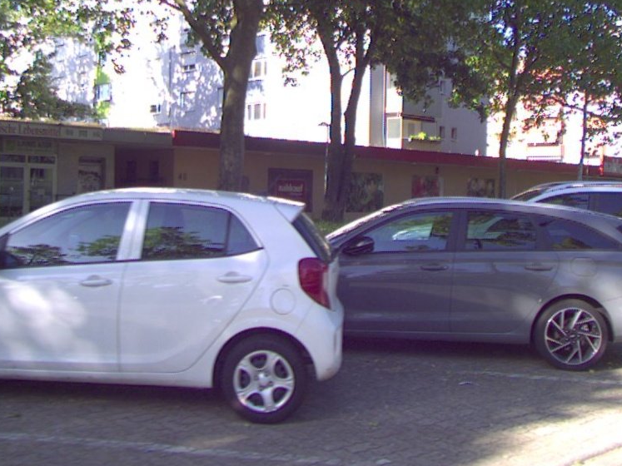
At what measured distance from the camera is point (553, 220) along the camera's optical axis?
7.83 m

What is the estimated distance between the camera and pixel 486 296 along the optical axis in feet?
25.1

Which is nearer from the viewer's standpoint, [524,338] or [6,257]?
[6,257]

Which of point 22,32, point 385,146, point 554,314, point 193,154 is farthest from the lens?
point 22,32

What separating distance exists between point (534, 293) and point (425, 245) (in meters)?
1.61

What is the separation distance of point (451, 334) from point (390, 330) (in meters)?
0.56

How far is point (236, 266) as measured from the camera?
549 cm

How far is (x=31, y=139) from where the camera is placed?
97.2 feet

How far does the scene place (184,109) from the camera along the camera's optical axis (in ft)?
194

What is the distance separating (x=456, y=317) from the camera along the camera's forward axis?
7695 mm

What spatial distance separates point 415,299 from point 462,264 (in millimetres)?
534

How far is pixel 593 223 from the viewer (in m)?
7.85

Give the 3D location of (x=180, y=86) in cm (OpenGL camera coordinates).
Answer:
(-959, 1031, -5949)

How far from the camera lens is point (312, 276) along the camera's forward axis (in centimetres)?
537

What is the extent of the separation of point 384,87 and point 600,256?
4111 centimetres

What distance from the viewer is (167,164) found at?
34893 mm

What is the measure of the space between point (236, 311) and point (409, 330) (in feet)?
8.86

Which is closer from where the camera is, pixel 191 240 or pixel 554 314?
pixel 191 240

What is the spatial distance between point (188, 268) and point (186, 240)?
0.89 feet

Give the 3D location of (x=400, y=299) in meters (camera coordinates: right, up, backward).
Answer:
(0.81, -0.58, -7.70)

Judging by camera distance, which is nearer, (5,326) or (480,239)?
(5,326)

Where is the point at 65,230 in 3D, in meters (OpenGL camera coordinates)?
(-2.12, 0.02, -7.02)

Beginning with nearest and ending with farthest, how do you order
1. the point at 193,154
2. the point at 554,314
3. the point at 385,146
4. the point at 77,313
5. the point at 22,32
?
the point at 77,313 < the point at 554,314 < the point at 193,154 < the point at 385,146 < the point at 22,32
